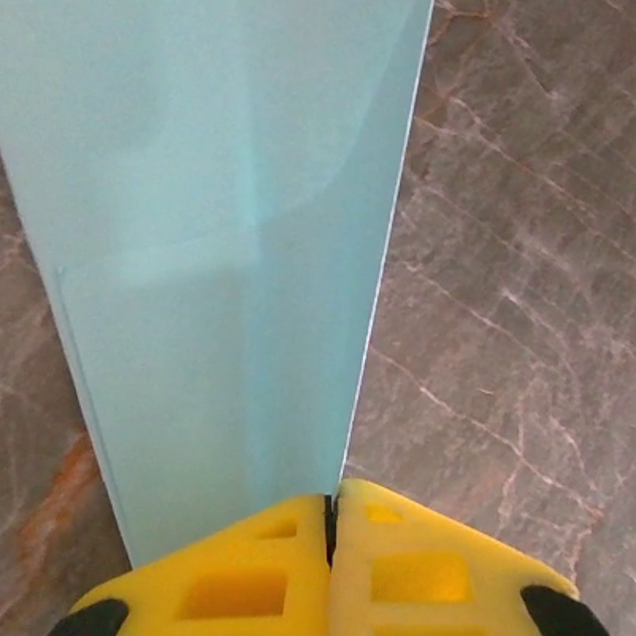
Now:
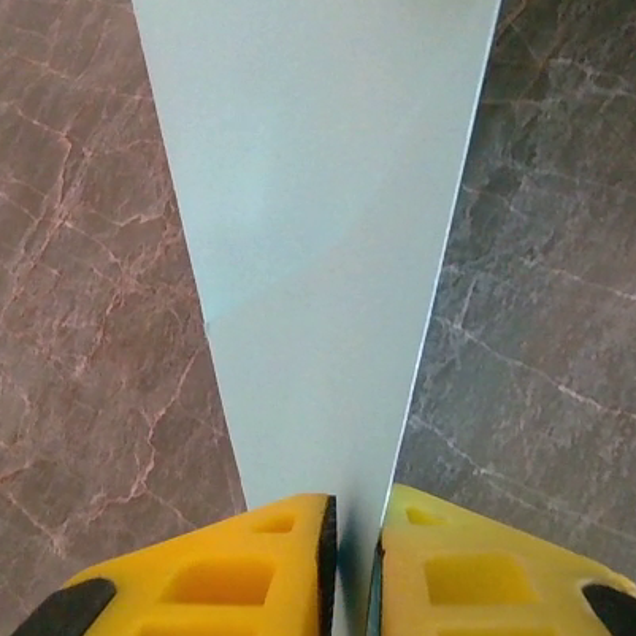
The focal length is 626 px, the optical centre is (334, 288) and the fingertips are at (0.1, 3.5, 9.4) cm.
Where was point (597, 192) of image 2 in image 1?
[470, 224]
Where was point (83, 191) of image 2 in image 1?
out of view
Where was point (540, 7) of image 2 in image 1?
[448, 47]
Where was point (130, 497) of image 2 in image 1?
out of view
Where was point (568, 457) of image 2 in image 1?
[420, 453]
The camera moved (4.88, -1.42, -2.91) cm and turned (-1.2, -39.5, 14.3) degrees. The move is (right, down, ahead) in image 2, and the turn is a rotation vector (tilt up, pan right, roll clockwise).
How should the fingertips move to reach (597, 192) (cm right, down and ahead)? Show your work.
In image 1: (470, 224)
Lens distortion: small
Without the rotation = (470, 224) rotated by (1.2, 39.5, -14.3) degrees = (1079, 46)
Parallax in x = 1079 - 597 = 482 px
Pixels from centre = 1079 - 334 = 745 px
Depth = (focal length × move right - pixels from centre × move ahead) / parallax = (626 × 4.88 - 745 × (-2.91)) / 482 = (3054.88 - (-2167.95)) / 482 = 5222.83 / 482 = 10.8 cm
Right of the camera = (x - centre x) × depth / focal length = (597 - 334) × 10.8 / 626 = 4.5 cm
Down from the camera = (y - centre y) × depth / focal length = (192 - 288) × 10.8 / 626 = -1.7 cm
Offset = (right, down, depth) - fingertips = (4.5, -1.7, 10.8) - (0.1, 3.5, 9.4) = (4.4, -5.2, 1.4) cm
Between the fingers? no
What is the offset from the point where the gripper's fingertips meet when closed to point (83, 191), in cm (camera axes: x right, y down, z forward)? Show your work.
In image 1: out of view, so can't triangulate
Estimated depth ≈ 15.6 cm
Right of the camera = (x - centre x) × depth / focal length = (83 - 334) × 15.6 / 626 = -6.3 cm
Down from the camera = (y - centre y) × depth / focal length = (191 - 288) × 15.6 / 626 = -2.4 cm
Offset = (right, down, depth) - fingertips = (-6.3, -2.4, 15.6) - (0.1, 3.5, 9.4) = (-6.4, -5.9, 6.2) cm
Between the fingers? no
